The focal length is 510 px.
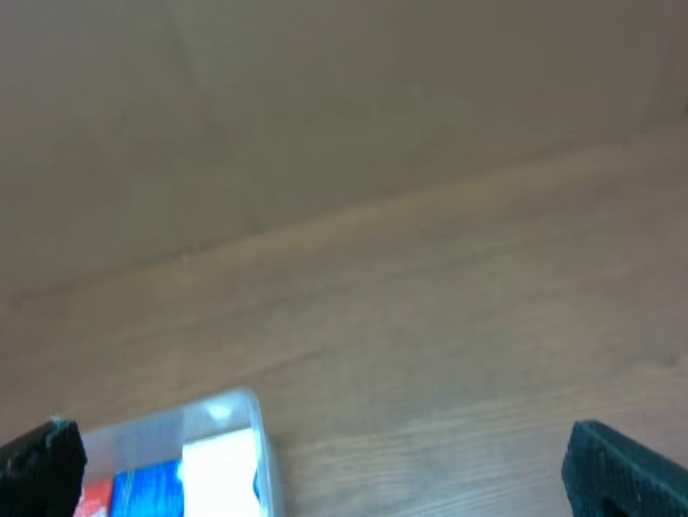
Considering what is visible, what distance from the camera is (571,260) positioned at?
0.626m

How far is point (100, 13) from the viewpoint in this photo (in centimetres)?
55.9

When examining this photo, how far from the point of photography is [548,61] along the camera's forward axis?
682 mm

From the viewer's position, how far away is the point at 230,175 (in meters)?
0.724

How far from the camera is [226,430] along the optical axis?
1.625ft

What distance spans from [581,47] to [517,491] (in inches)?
21.76

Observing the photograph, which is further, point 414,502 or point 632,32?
point 632,32

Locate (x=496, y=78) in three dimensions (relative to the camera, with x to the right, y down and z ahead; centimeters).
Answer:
(20.3, -23.9, 68.7)

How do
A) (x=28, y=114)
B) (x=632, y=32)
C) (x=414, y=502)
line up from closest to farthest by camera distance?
(x=414, y=502) < (x=28, y=114) < (x=632, y=32)

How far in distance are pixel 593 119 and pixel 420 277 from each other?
0.361 metres

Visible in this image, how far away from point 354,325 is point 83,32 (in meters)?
0.470

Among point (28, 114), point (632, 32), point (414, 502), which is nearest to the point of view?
point (414, 502)

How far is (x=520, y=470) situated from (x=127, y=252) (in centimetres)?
63.5

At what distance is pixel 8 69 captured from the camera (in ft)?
1.913

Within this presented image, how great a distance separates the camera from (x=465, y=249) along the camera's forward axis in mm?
677

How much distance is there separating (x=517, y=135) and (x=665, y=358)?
372mm

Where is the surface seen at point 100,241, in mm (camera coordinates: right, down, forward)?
(-380, -27, 769)

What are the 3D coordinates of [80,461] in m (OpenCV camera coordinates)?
(-0.051, 0.039, 0.094)

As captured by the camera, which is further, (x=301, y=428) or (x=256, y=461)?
(x=301, y=428)

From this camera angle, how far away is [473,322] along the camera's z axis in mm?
592

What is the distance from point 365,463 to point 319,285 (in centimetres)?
25.9

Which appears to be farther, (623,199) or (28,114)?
(623,199)

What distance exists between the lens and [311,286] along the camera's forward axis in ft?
2.266
